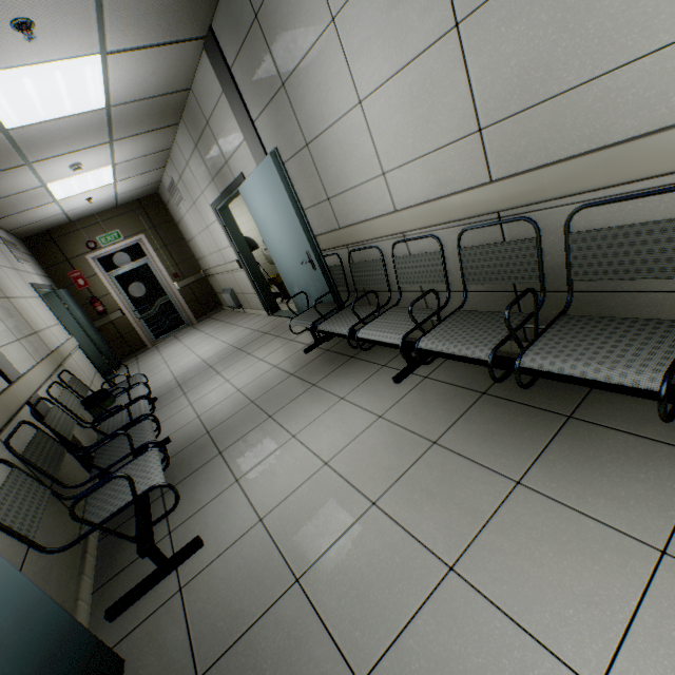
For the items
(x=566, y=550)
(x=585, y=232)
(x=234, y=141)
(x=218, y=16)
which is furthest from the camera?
(x=234, y=141)

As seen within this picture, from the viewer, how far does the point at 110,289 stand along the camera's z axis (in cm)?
806

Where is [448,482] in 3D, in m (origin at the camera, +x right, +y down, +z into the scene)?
(0.56, 0.73, 1.71)

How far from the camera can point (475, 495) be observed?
1589 millimetres

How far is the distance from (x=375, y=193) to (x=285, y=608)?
8.82ft

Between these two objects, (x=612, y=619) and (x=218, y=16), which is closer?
(x=612, y=619)

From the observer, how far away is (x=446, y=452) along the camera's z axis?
188 cm

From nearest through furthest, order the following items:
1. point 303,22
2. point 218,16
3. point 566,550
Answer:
point 566,550 < point 303,22 < point 218,16

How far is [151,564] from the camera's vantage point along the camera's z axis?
6.64 ft

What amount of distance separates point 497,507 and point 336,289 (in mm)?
2628

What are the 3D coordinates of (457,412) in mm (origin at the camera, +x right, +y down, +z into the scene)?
(753, 474, 2123)

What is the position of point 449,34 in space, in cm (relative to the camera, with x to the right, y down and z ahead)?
(57, -154, 172)

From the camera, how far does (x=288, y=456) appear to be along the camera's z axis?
242cm

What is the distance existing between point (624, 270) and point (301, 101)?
2.63 metres

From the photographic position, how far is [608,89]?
4.54 feet

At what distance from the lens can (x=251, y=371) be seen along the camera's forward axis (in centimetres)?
424

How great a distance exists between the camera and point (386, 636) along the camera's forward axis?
124cm

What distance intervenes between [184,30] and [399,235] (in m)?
2.77

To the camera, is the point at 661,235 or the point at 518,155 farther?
the point at 518,155

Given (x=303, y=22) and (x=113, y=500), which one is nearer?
(x=113, y=500)

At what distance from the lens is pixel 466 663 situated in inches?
42.9

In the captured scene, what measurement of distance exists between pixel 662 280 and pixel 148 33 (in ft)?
13.7

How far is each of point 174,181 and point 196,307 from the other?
10.9 ft
